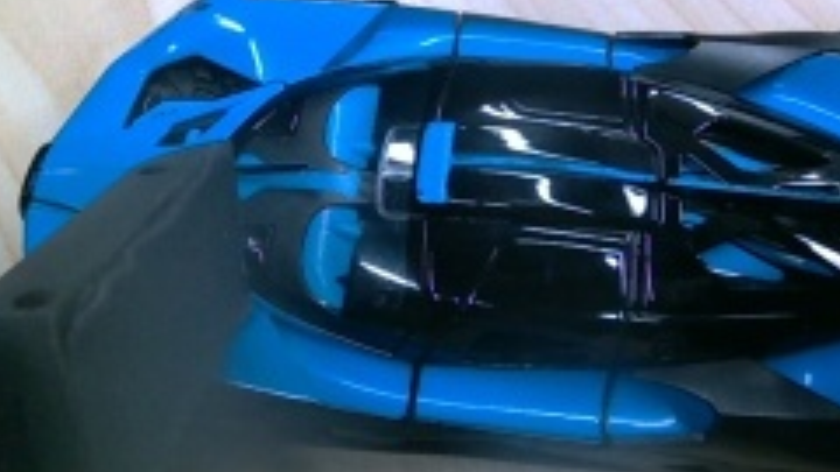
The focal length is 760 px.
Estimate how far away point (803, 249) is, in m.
0.097
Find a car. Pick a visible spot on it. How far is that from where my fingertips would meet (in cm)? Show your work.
Where the fingertips would meet: pixel (549, 183), depth ≈ 11.2 cm
Car: pixel (558, 208), depth ≈ 9.4 cm
Forward = object depth - fingertip depth = 9.4 - 11.2 = -1.8 cm
Right of the fingertips ≈ 0.0 cm
Down from the fingertips ≈ 0.2 cm
Distance = √(forward² + right² + down²) = √((-1.8)² + 0.0² + 0.2²) = 1.8 cm
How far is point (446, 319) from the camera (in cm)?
9.5
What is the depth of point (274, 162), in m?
0.108
